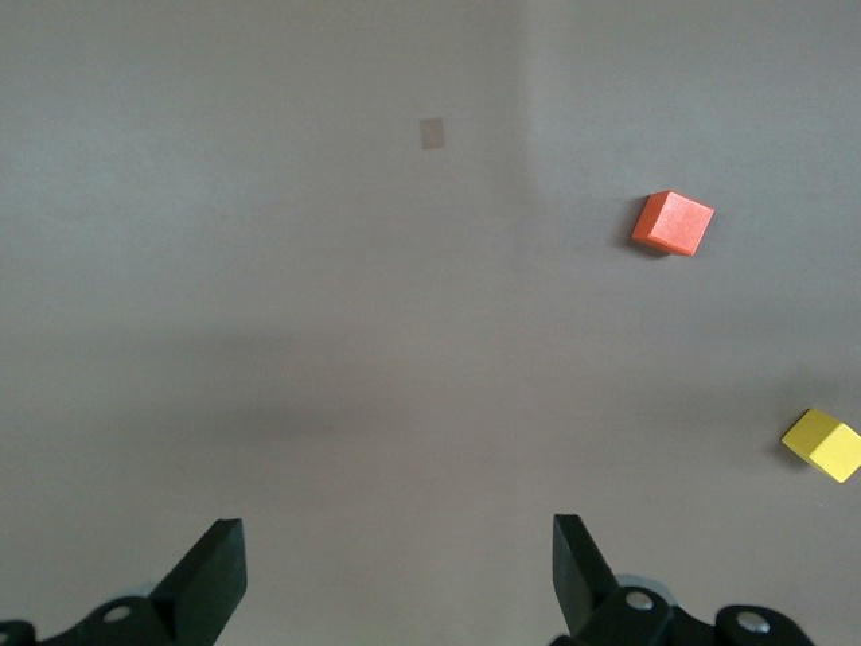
Q1. Mirror this picture across its horizontal midline: is the yellow cube at pixel (821, 438) now right or left of centre? Format: JSON
A1. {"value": "right"}

Q2. Which piece, left or right, would the orange cube at pixel (674, 221) land in if the picture were sliced top to bottom at a point between the orange cube at pixel (674, 221) and the yellow cube at pixel (821, 438)? Format: JSON
A2. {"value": "left"}

Q3. With x increasing rightward, is the step dx from the image centre to the orange cube at pixel (674, 221) positive? Format: JSON
A3. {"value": "yes"}

